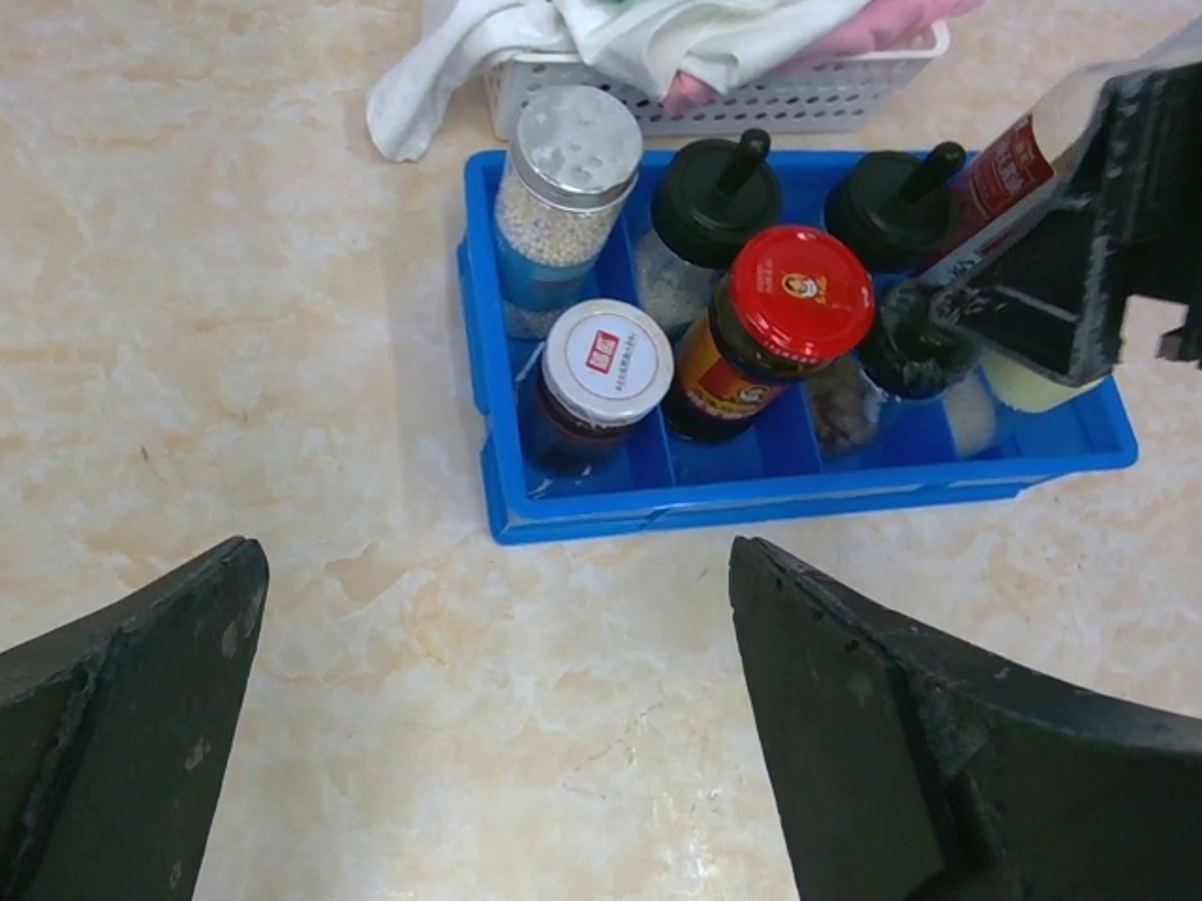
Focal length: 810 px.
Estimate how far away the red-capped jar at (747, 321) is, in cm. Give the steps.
Actual size: about 5.7 cm
Opposite edges: (719, 284), (793, 382)
Size in pixels = sqrt((793 - 719)^2 + (382 - 284)^2) = 123 px
Distance from the camera = focal length * actual size / size in pixels = 810 * 5.7 / 123 = 37.5 cm
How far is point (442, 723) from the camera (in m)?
0.42
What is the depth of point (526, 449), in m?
0.45
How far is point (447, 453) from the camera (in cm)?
46.2
